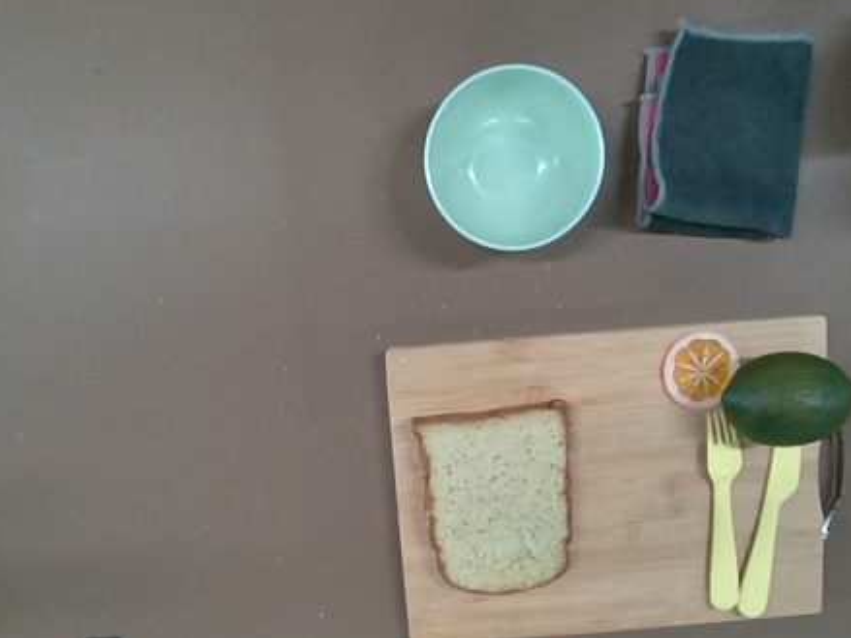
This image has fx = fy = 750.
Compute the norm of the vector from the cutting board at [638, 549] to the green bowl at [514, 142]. 32.2 cm
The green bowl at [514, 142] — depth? 53.1 cm
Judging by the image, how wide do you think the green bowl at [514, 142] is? 11.9 cm
